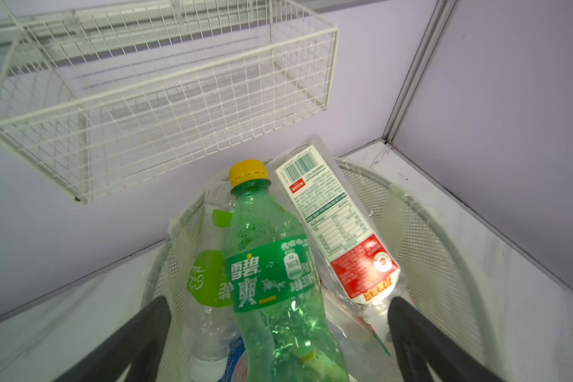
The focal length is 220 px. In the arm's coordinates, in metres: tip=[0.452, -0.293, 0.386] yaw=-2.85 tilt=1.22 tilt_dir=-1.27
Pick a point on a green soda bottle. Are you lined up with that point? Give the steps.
Green soda bottle: at (294, 350)
Where the gripper would land, going straight down: (279, 334)
Gap right in the picture ≈ 0.007 m
Gap up in the picture ≈ -0.006 m
Picture right, in the arm's axes = (cos(yaw), sin(yaw)) = (cos(-2.85), sin(-2.85)) = (-0.958, -0.287)
Picture up, in the arm's axes = (-sin(yaw), cos(yaw)) = (0.287, -0.958)
Move = gap right * picture right + gap up * picture up = 0.007 * (-0.958, -0.287) + (-0.006) * (0.287, -0.958) = (-0.008, 0.004) m
Target = tip + move = (0.452, -0.293) + (-0.008, 0.004) = (0.444, -0.289) m
Distance to move = sqrt((-0.008)^2 + 0.004^2) = 0.009 m
Lined up (within 0.02 m)? 0.009 < 0.02, so yes
